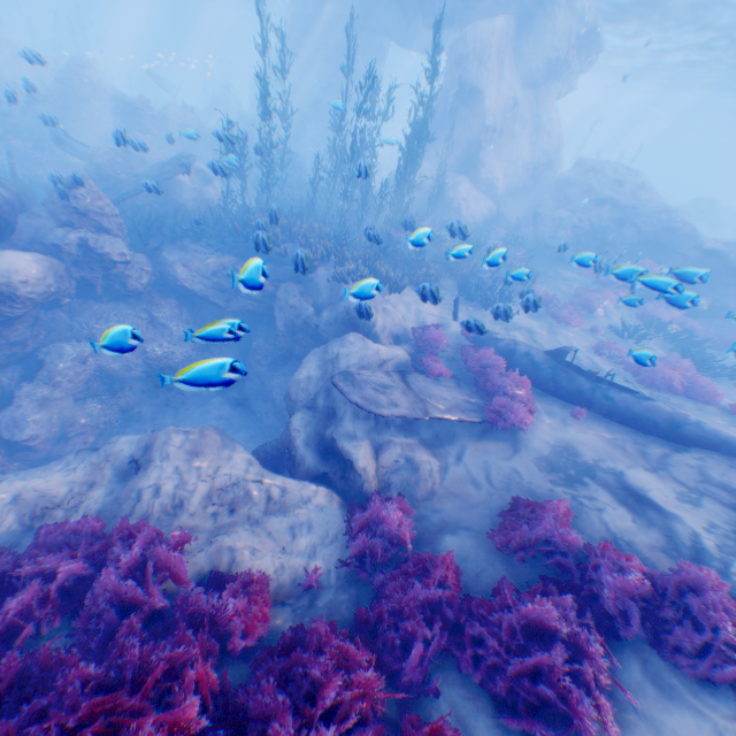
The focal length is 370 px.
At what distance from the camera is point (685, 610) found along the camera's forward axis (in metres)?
4.71

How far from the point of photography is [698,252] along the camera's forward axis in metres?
17.1

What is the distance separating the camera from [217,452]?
7.58 metres

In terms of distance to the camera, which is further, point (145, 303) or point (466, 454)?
point (145, 303)

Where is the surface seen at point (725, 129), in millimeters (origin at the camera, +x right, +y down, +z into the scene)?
(53458, -35725, 55094)

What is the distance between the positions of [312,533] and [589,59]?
99.0 ft

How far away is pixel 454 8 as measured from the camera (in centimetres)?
2148

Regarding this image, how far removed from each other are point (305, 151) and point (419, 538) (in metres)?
35.2

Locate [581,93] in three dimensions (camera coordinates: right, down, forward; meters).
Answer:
(30.74, -39.52, 53.03)

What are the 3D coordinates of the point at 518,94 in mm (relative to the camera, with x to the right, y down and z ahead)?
(8583, -15621, 21047)

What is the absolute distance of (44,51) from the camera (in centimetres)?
4616

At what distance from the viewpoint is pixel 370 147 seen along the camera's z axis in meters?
18.3

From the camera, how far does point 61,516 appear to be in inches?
253

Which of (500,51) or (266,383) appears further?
(500,51)

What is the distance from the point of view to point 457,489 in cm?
735

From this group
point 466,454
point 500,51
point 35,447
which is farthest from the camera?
point 500,51

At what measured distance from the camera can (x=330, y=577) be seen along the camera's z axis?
225 inches

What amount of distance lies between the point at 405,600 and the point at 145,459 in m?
5.56

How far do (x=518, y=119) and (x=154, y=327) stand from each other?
22.6 metres

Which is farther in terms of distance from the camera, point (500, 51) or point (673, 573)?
point (500, 51)

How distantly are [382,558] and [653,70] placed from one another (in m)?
46.5

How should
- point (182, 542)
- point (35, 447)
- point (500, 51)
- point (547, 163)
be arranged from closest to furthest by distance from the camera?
point (182, 542)
point (35, 447)
point (500, 51)
point (547, 163)

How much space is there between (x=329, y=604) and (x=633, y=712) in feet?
11.9
